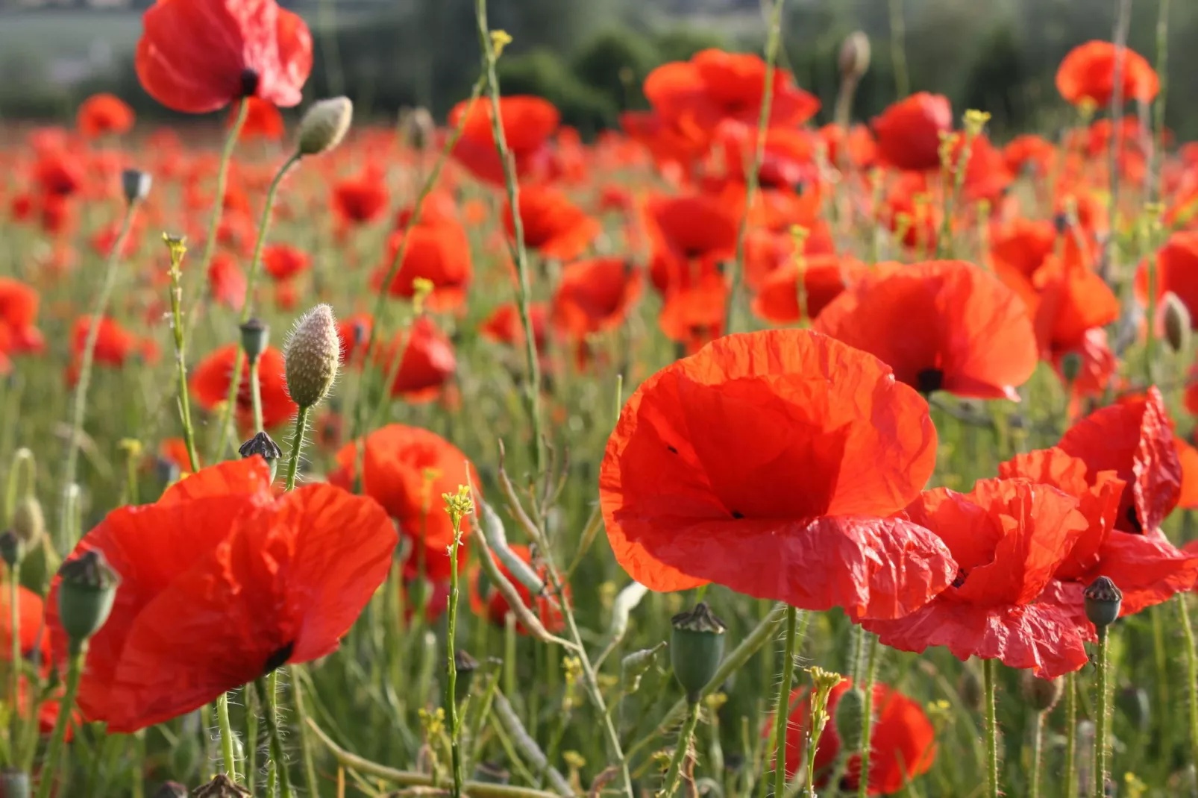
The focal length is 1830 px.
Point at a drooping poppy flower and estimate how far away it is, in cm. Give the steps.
Location: (776, 478)
Opposite edges: (609, 442), (946, 550)
Apparent size = √((946 − 609)² + (550 − 442)²) = 354 px
True size ≈ 7.0 cm
Depth = focal length × true size ÷ apparent size = 1830 × 7.0 ÷ 354 = 36.2 cm
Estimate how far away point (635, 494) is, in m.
0.367
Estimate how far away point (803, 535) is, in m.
0.358
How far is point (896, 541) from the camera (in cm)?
36.1
